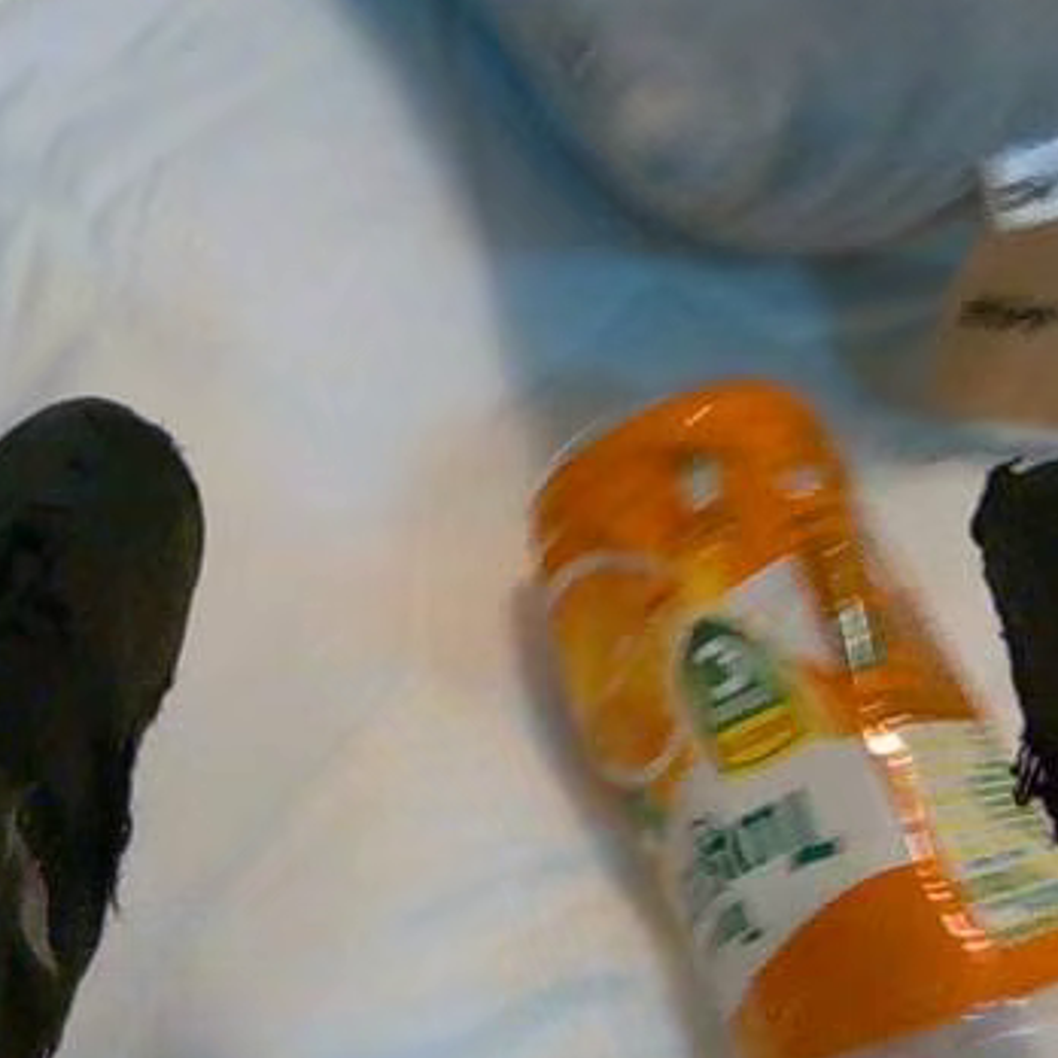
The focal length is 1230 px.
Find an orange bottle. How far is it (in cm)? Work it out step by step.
Location: (804, 728)
Opposite edges: (661, 885), (990, 727)
Size in the image = √((990 - 661)² + (885 - 727)²) = 365 px
Physical size ≈ 5.3 cm
Distance from the camera = focal length · physical size / size in the image = 1230 · 5.3 / 365 = 17.9 cm
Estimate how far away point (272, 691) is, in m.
0.22
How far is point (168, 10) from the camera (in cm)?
34.4
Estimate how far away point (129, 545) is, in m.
0.09
